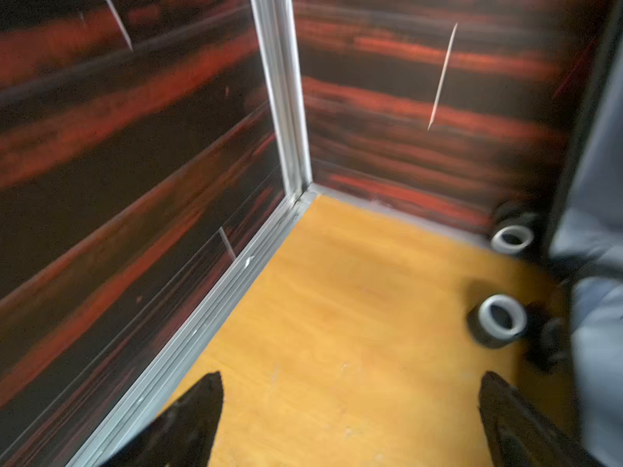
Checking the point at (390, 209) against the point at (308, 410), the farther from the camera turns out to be the point at (390, 209).
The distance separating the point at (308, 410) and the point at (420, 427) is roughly 4.8 inches.
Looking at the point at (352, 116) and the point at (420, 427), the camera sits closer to the point at (420, 427).
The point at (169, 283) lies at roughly 14.6 inches from the camera.
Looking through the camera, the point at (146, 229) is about 12.7 inches away.
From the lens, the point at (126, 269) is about 12.4 inches away.
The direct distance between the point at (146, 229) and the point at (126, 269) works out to 1.8 inches.
